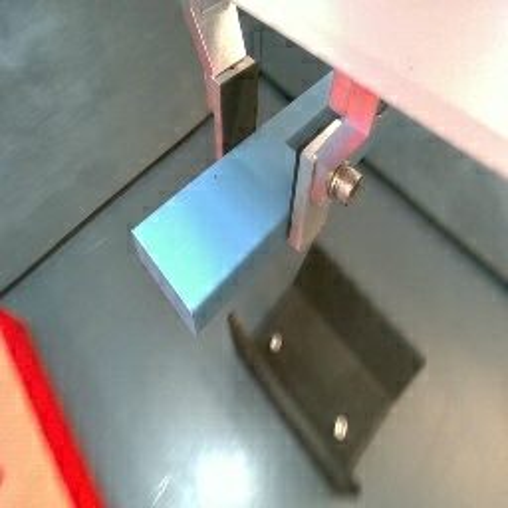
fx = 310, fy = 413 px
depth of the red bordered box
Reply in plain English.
The estimated depth of the red bordered box from the camera is 224 millimetres.
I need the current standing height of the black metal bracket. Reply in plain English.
As it sits, the black metal bracket is 66 millimetres tall.
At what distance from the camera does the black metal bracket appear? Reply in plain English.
The range from the camera to the black metal bracket is 280 millimetres.
